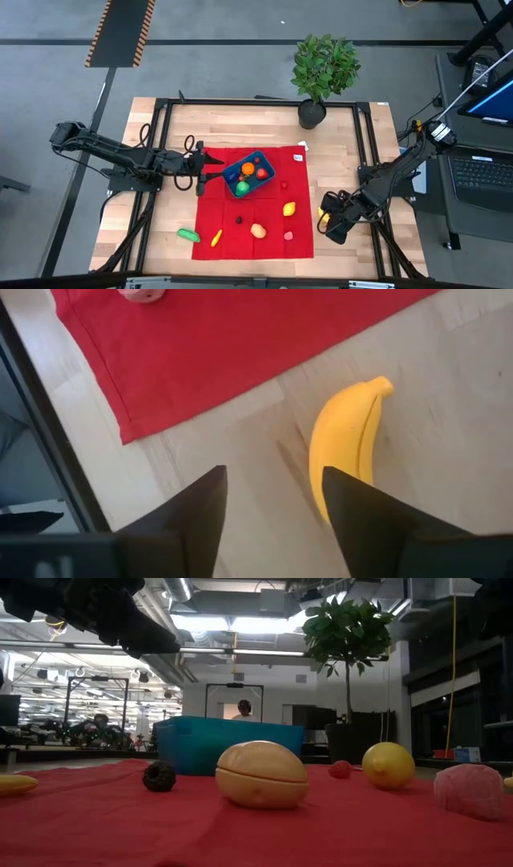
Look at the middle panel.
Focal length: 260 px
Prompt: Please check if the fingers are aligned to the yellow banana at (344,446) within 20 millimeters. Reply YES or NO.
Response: NO

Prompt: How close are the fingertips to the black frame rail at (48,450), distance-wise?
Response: 235 millimeters

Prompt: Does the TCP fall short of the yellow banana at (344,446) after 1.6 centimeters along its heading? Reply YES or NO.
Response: YES

